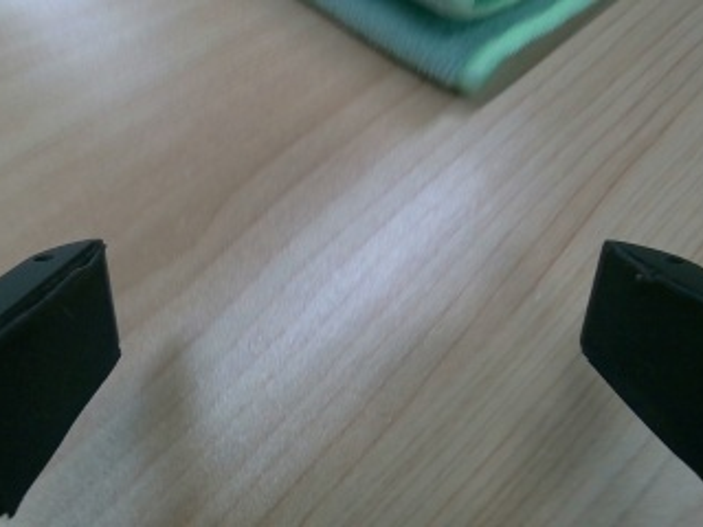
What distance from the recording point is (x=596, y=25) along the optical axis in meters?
0.173

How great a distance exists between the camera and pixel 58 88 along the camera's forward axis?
0.478ft

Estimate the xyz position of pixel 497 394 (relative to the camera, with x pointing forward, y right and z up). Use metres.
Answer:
(0.112, 0.033, -0.030)

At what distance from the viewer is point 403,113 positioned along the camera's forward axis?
5.85 inches

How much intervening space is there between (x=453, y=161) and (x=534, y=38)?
5.3 centimetres

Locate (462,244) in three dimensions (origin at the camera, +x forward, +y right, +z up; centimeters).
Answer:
(12.9, 2.9, 0.5)

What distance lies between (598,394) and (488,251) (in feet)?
0.138

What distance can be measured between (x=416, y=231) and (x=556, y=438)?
0.059 m

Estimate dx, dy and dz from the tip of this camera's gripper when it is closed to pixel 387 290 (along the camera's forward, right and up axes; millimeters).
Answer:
(10, 7, -5)

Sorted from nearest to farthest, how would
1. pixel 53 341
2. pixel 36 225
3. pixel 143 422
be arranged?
1. pixel 53 341
2. pixel 143 422
3. pixel 36 225

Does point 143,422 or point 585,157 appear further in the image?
point 585,157

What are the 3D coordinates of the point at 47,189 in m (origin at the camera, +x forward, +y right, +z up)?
(0.129, -0.086, 0.021)

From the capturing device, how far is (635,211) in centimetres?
13.8

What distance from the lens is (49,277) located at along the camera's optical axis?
0.067m

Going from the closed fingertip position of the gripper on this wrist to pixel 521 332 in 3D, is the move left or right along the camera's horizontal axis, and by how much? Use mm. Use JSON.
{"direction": "right", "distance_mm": 39}

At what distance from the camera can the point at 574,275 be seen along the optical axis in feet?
0.418

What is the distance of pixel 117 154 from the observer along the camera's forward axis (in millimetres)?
136

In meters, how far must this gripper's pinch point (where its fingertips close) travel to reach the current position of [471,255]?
0.033

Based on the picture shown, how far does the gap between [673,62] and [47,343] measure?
0.198 m

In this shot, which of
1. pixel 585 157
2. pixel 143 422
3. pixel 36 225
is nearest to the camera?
pixel 143 422

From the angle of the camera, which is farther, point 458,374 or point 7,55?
point 7,55

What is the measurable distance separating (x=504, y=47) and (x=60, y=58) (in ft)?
0.472

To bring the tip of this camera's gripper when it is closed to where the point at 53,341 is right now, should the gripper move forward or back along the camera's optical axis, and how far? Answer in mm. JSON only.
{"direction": "back", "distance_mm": 46}

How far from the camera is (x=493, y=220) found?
0.133m

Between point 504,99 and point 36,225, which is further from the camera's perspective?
point 504,99

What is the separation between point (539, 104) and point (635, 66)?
4.0 cm

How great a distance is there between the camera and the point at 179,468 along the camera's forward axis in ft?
0.328
